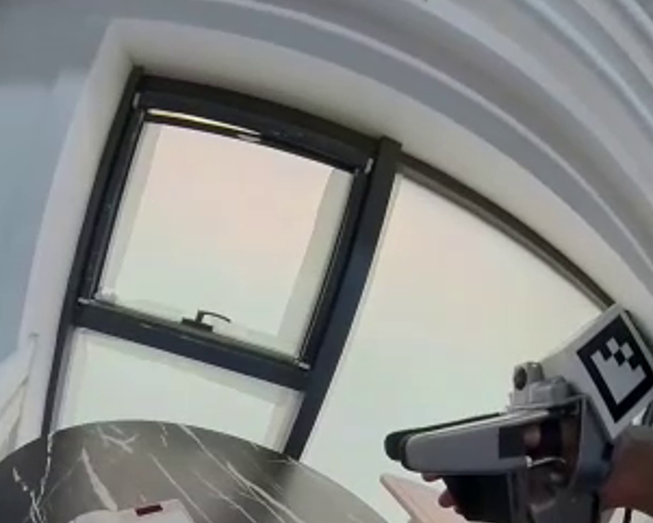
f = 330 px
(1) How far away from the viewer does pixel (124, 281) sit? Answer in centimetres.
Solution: It's 104.4cm away.
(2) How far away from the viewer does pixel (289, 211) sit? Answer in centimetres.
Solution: It's 125.3cm away.
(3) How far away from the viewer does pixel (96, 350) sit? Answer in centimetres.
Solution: It's 94.7cm away.
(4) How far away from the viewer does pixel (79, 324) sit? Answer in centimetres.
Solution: It's 90.4cm away.
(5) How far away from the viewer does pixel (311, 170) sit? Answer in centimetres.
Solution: It's 128.6cm away.
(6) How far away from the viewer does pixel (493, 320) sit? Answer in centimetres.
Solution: It's 149.3cm away.
